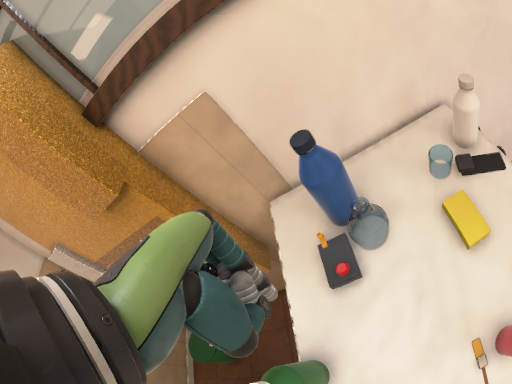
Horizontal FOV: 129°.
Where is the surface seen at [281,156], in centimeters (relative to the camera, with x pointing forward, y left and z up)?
(67.2, -7.6, 10.6)

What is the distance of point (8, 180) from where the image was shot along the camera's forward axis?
1.364 feet

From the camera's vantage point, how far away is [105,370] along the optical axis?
3.8 centimetres

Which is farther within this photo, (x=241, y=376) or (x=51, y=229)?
(x=241, y=376)

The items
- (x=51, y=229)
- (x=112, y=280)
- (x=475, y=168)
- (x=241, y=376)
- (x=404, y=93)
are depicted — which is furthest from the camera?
(x=241, y=376)

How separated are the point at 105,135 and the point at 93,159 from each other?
97 mm

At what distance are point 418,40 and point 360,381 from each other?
855 mm

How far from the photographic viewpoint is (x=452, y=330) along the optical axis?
0.272 meters

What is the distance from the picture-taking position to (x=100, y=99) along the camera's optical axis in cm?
42.9

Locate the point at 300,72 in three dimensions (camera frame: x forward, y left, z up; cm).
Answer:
(49.0, -10.8, 28.9)

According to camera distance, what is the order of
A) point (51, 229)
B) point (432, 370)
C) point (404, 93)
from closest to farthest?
1. point (432, 370)
2. point (404, 93)
3. point (51, 229)

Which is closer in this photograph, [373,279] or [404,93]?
[373,279]

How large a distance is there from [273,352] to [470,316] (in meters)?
1.316

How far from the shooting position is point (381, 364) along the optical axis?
325mm

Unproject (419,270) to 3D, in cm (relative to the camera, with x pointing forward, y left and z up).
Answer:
(39.1, -36.2, -17.4)

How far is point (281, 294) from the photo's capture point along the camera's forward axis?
147.8 centimetres

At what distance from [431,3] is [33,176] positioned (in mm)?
1142

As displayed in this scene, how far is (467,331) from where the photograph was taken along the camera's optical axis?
0.814 feet

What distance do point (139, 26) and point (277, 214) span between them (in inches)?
26.09

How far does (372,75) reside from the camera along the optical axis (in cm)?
49.9

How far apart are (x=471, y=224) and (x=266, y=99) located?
0.578 metres

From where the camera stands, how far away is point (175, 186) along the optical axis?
2.214 feet

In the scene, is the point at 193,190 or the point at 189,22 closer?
the point at 189,22
